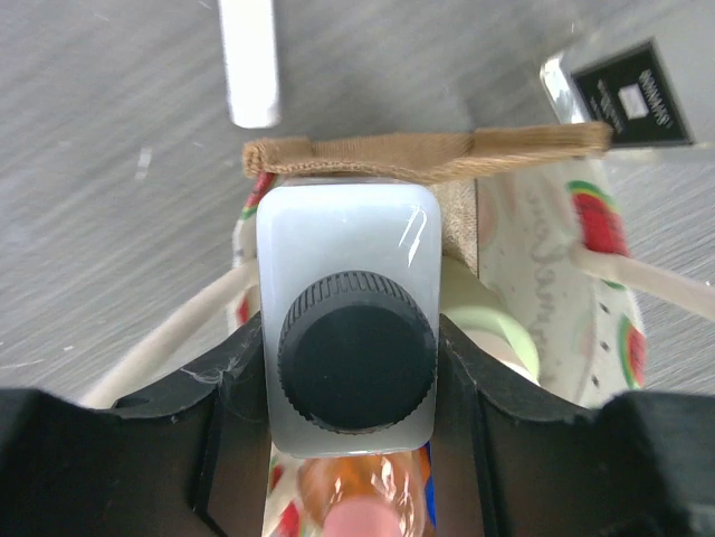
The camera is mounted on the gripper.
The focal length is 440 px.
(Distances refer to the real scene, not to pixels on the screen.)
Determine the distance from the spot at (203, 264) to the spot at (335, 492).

0.209 m

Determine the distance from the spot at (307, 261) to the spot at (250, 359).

0.026 m

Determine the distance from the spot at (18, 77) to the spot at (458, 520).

0.371 m

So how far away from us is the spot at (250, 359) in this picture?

0.100 m

